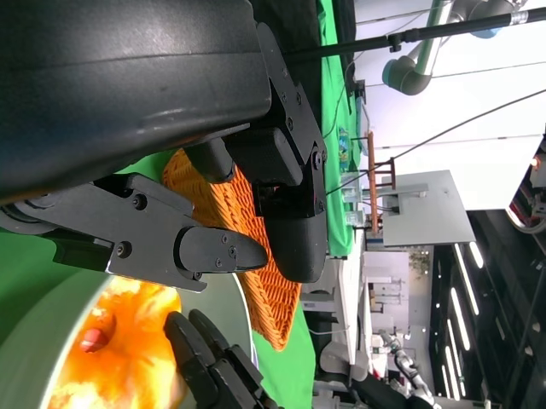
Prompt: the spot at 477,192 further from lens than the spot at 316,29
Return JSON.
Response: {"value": true}

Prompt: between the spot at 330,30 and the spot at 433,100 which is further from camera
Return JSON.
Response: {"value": "spot at 433,100"}

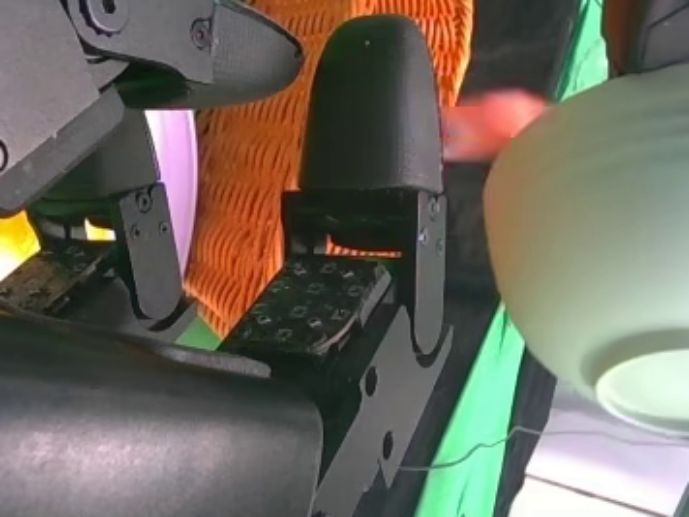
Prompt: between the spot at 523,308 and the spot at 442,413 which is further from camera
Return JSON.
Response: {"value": "spot at 442,413"}

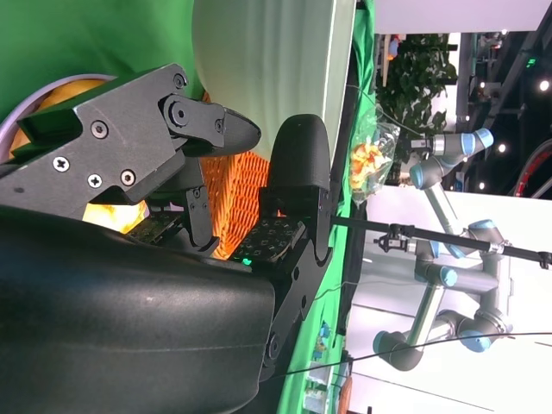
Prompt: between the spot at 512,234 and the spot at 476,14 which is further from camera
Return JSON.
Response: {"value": "spot at 476,14"}

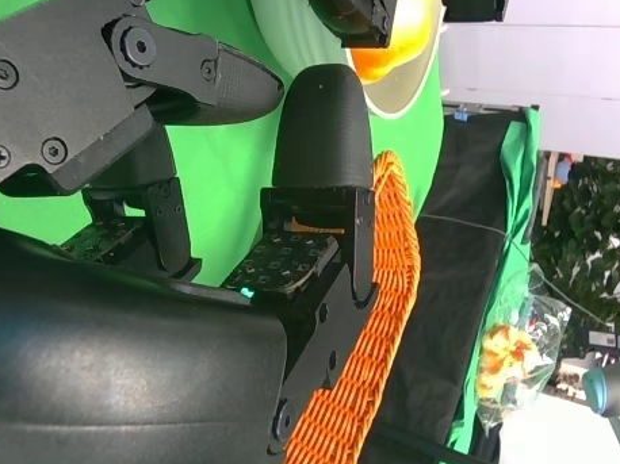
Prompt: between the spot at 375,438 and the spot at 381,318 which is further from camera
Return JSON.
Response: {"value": "spot at 375,438"}

